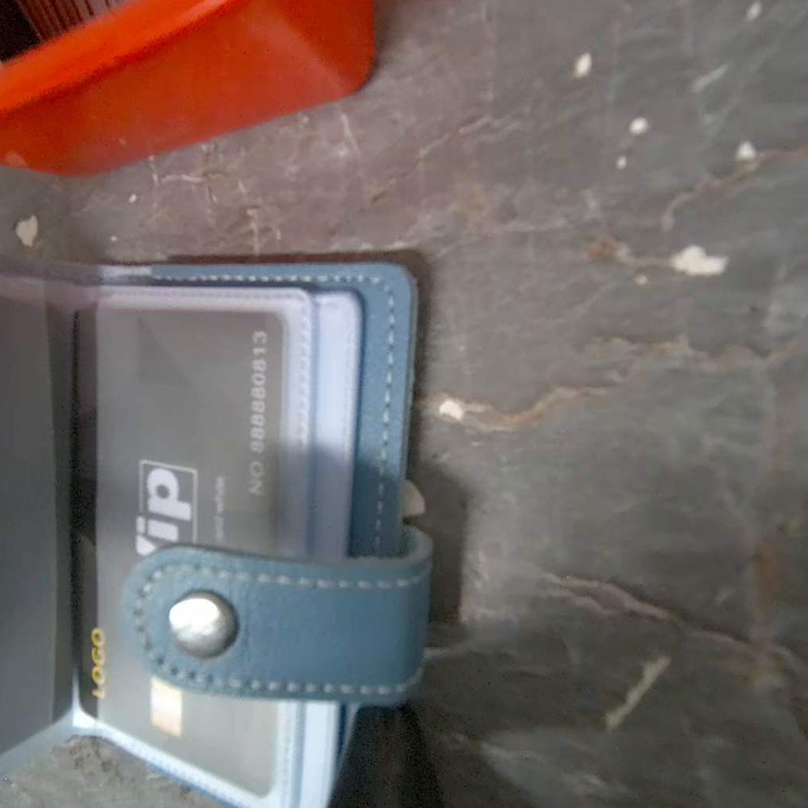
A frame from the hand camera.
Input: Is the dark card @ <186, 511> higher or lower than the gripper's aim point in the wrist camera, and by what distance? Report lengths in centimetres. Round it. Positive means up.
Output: 3
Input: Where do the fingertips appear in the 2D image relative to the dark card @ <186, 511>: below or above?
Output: below
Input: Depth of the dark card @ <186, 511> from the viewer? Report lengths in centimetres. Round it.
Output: 10
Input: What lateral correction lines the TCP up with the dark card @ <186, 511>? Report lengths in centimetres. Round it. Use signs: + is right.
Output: -4
